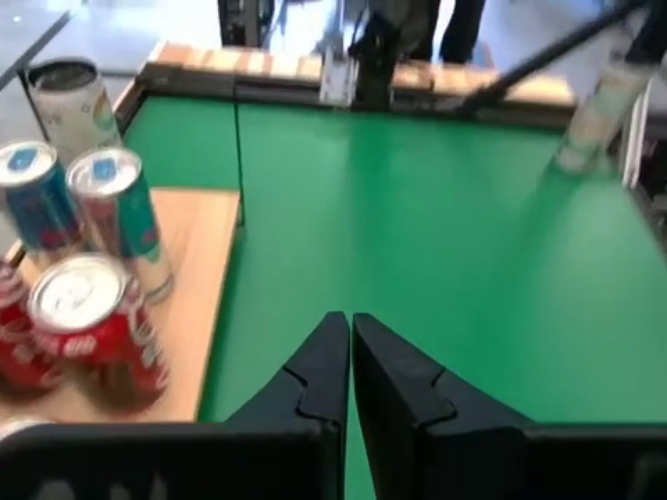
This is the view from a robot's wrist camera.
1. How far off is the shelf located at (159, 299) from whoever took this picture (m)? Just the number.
0.403
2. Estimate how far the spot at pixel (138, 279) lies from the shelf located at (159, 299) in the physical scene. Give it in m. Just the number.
0.038
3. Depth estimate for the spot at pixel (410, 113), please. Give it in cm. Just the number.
73.5
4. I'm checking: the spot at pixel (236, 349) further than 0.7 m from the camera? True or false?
False.
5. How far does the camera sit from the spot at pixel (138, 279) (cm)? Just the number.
37.1
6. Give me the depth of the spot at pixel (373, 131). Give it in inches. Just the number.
27.9
